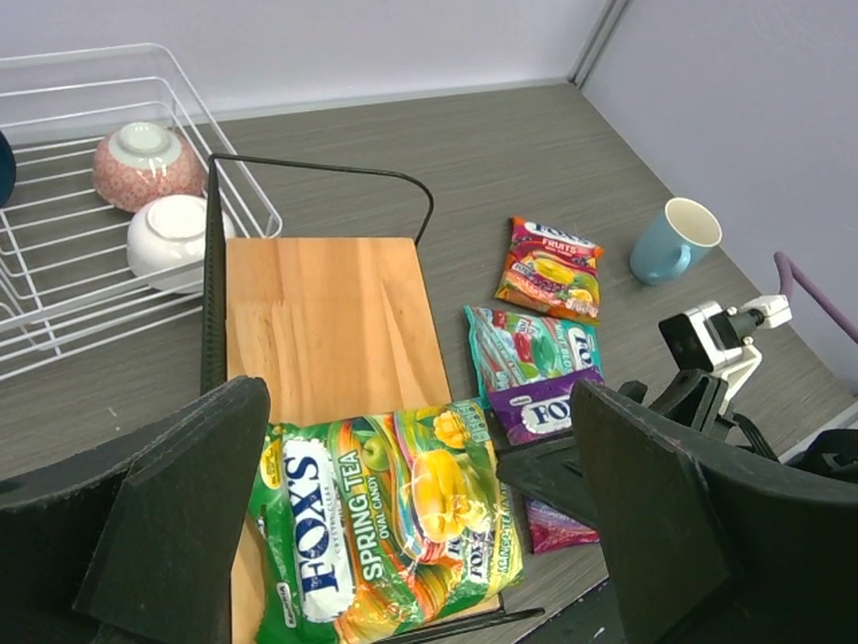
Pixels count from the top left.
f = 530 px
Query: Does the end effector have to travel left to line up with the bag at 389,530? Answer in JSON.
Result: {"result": true}
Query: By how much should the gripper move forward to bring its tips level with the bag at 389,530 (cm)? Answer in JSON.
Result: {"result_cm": 1.5}
